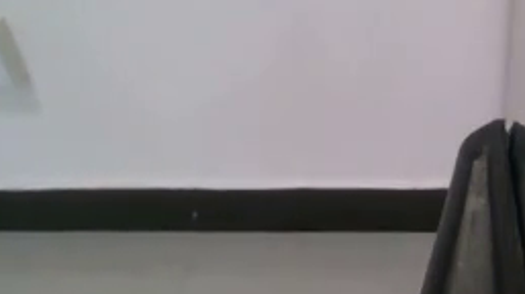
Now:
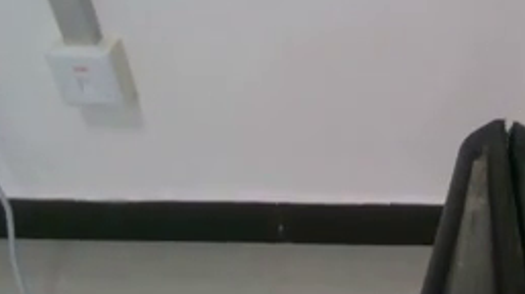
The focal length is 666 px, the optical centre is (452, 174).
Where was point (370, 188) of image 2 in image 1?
[279, 173]
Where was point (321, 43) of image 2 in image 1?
[213, 20]
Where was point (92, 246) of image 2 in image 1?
out of view
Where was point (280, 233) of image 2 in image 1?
[189, 222]
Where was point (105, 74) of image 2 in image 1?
out of view
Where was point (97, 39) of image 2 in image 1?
out of view
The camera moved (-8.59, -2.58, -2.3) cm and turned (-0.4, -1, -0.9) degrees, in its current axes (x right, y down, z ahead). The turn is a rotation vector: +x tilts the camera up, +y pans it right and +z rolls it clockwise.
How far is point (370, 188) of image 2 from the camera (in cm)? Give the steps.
In image 1: (279, 173)
Lens distortion: small
Without the rotation = (279, 173) rotated by (0.4, 1, 0.9) degrees = (291, 166)
Disparity in x = 291 − 370 = -79 px
Pixels from centre = 291 − 452 = -161 px
Depth = (focal length × move right − pixels from centre × move ahead) / disparity = (666 × (-8.59) − (-161) × (-2.3)) / (-79) = (-5720.94 − 370.3) / (-79) = -6091.24 / (-79) = 77.1 cm
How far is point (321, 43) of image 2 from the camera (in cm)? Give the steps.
In image 1: (213, 20)
Lens distortion: small
Without the rotation = (213, 20) rotated by (0.4, 1, 0.9) degrees = (228, 12)
Disparity in x = 228 − 321 = -93 px
Pixels from centre = 228 − 452 = -224 px
Depth = (focal length × move right − pixels from centre × move ahead) / disparity = (666 × (-8.59) − (-224) × (-2.3)) / (-93) = (-5720.94 − 515.2) / (-93) = -6236.14 / (-93) = 67.1 cm
